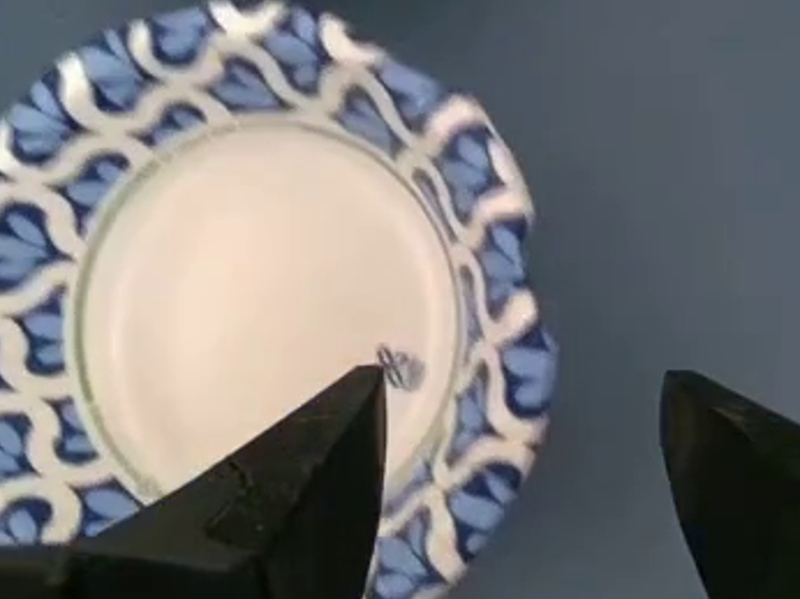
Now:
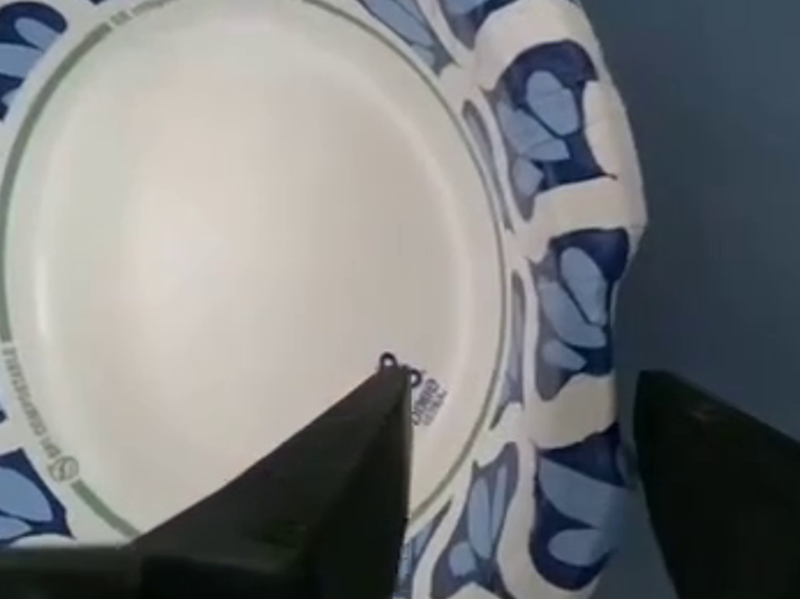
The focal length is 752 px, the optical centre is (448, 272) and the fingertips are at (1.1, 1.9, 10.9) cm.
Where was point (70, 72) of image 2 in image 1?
[129, 198]
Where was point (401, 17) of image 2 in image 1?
[369, 128]
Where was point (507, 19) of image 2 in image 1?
[439, 114]
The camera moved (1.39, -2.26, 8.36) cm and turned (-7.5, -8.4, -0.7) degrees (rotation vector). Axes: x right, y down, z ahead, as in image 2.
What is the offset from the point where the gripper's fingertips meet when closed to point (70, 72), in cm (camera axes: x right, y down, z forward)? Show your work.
Same point in image 1: (129, 198)
Lens distortion: small
Corrected for the turn = (129, 198) rotated by (7.5, 8.4, 0.7) degrees = (249, 100)
Disparity in x = 249 - 70 = 179 px
Pixels from centre = 249 - 448 = -199 px
Depth = (focal length * move right - pixels from centre * move ahead) / disparity = (752 * 1.39 - (-199) * 8.36) / 179 = (1045.28 - (-1663.64)) / 179 = 2708.92 / 179 = 15.1 cm
Right of the camera = (x - centre x) * depth / focal length = (70 - 448) * 15.1 / 752 = -7.6 cm
Down from the camera = (y - centre y) * depth / focal length = (72 - 272) * 15.1 / 752 = -4.0 cm
Offset = (right, down, depth) - fingertips = (-7.6, -4.0, 15.1) - (1.1, 1.9, 10.9) = (-8.7, -5.9, 4.2) cm
Is that point where the fingertips would close? no
